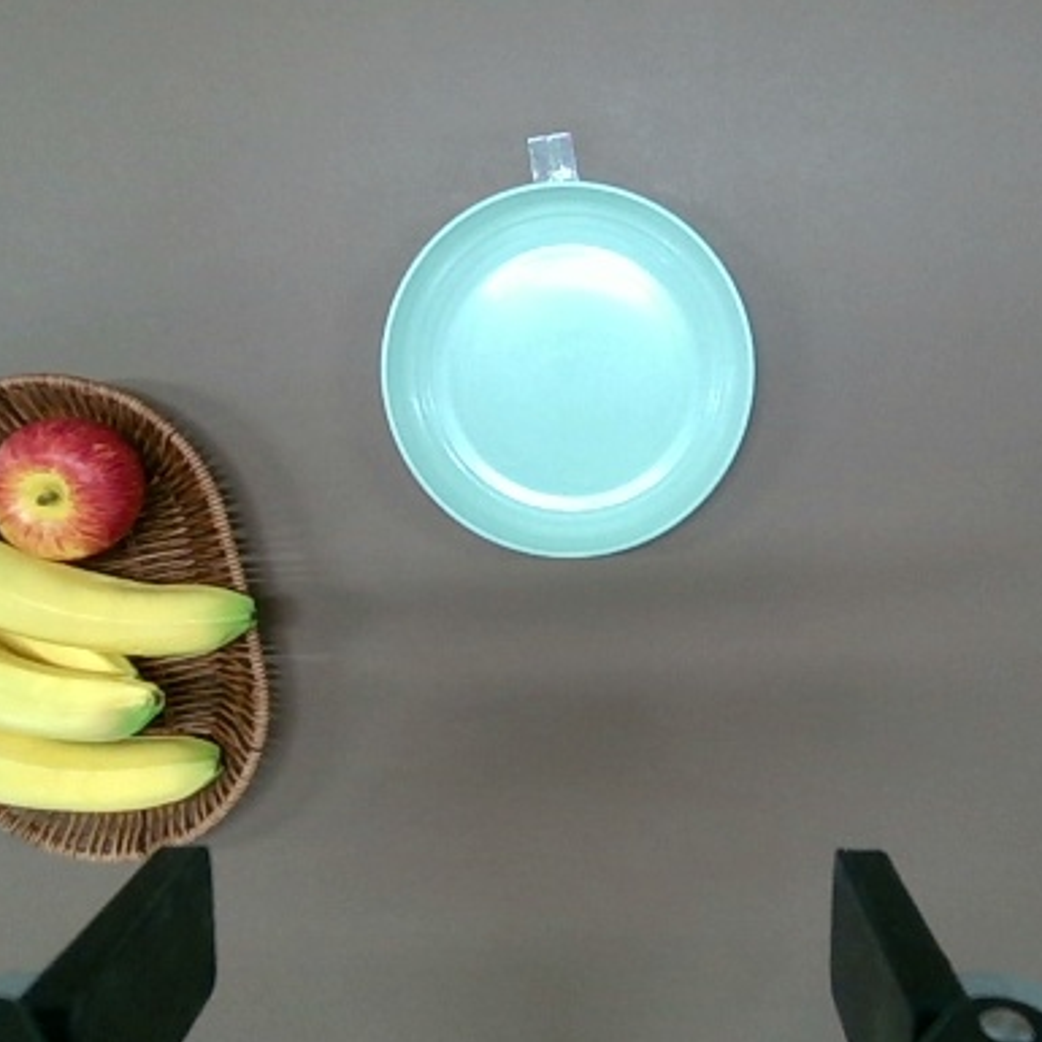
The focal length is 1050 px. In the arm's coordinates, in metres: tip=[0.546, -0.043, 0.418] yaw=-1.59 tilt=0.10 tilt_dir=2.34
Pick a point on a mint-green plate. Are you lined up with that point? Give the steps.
Mint-green plate: at (569, 342)
Going straight down, the gripper lands at: (626, 469)
Gap right in the image: about -0.030 m
Gap up in the image: about 0.069 m
Image right, in the arm's axes = (cos(yaw), sin(yaw)) = (cos(-1.59), sin(-1.59)) = (-0.019, -1.000)
Image up, in the arm's axes = (-sin(yaw), cos(yaw)) = (1.000, -0.019)
Move = gap right * image right + gap up * image up = -0.030 * (-0.019, -1.000) + 0.069 * (1.000, -0.019) = (0.070, 0.029) m
Goal = tip + move = (0.546, -0.043) + (0.070, 0.029) = (0.616, -0.014) m
Distance to move = sqrt(0.070^2 + 0.029^2) = 0.076 m
Lined up (within 0.02 m)? 0.076 >= 0.02, so no
